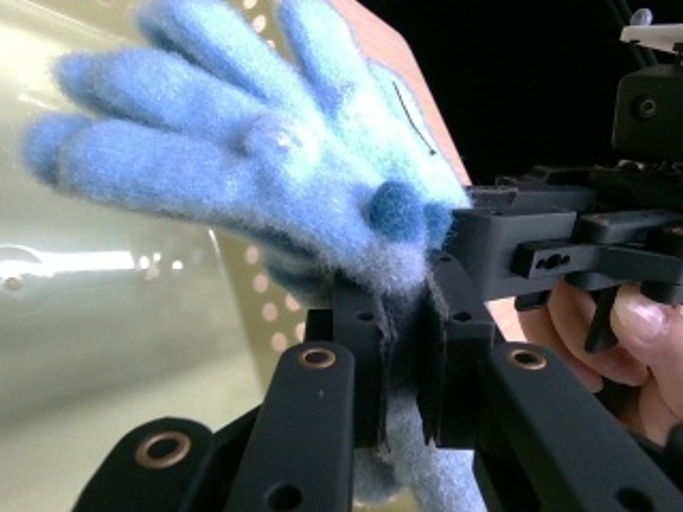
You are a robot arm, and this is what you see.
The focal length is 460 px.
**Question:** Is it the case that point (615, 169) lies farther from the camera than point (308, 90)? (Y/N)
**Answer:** Y

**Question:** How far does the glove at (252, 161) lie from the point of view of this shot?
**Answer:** Approximately 84 millimetres

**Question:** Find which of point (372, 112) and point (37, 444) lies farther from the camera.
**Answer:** Point (37, 444)

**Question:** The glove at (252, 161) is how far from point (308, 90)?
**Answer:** Approximately 21 millimetres

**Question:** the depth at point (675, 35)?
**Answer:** Approximately 168 millimetres

